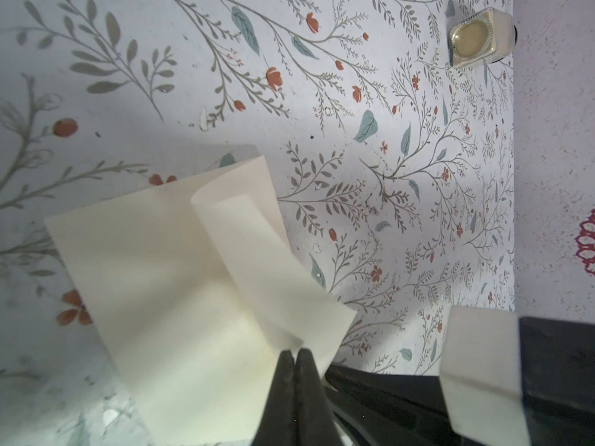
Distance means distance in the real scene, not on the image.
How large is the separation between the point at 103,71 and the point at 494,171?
0.508 metres

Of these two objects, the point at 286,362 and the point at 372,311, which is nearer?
the point at 286,362

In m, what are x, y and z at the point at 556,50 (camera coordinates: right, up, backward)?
(0.475, 0.295, -0.460)

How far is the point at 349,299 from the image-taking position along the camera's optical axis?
195 millimetres

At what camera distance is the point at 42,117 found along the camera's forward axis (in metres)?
0.090

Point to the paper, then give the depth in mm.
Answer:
(174,277), 116 mm

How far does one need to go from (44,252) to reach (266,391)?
12.6cm

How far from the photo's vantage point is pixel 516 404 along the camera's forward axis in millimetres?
63

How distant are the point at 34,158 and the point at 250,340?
0.396 feet

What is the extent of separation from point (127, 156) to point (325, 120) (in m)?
0.123

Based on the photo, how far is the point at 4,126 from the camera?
3.31 inches

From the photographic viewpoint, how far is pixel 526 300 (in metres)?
0.527

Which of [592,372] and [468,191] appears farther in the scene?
[468,191]

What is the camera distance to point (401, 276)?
0.241m

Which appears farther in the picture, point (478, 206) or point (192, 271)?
point (478, 206)

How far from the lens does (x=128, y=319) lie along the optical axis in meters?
0.106

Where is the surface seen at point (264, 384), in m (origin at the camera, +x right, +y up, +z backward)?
(-0.019, -0.089, -0.149)

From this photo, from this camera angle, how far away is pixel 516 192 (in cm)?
51.9
